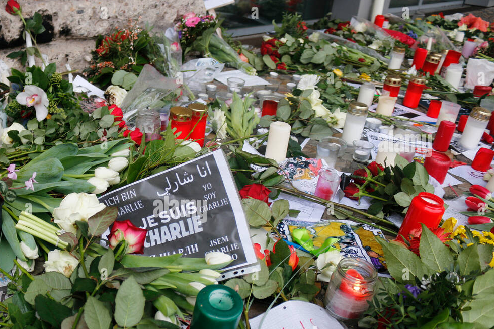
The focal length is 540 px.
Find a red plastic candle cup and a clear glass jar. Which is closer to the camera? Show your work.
Red plastic candle cup: pixel (421, 214), depth: about 93.8 cm
Clear glass jar: pixel (350, 289), depth: about 82.4 cm
Comparison: 82.4 < 93.8
Answer: clear glass jar
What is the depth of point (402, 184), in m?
1.064
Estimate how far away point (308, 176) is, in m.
1.232
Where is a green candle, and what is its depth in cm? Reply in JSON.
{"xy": [215, 321], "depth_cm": 71.5}
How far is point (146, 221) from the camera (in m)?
0.896
